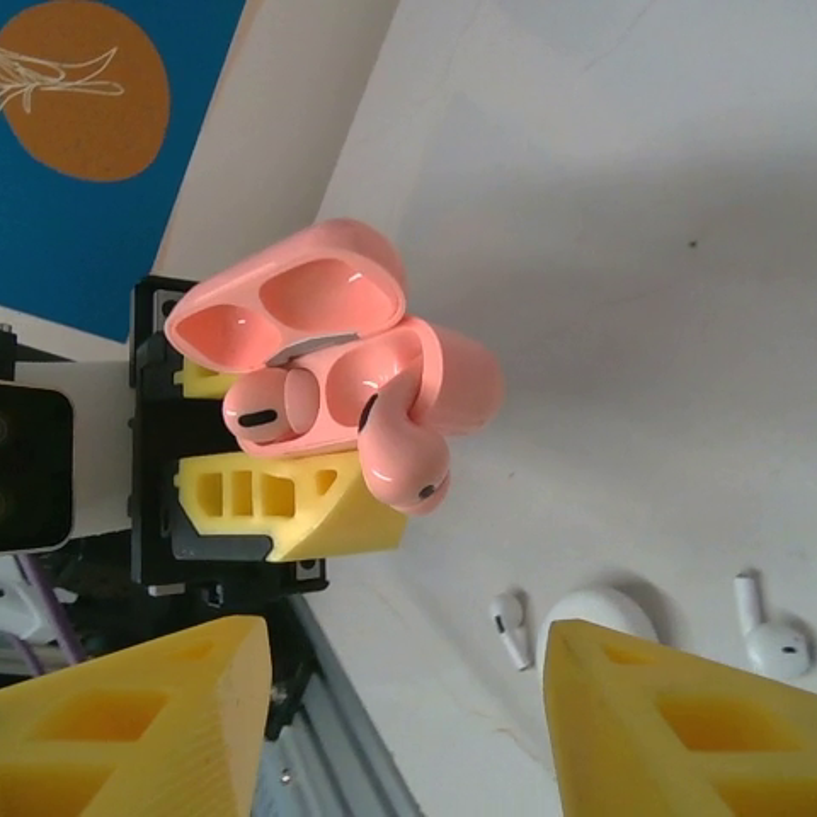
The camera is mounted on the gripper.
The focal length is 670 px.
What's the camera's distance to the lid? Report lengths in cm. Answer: 11.9cm
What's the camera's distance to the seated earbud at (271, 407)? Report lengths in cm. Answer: 13.5cm
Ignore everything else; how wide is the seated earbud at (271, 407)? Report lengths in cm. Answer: 1.9cm
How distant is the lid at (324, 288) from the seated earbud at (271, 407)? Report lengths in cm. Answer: 2.9cm
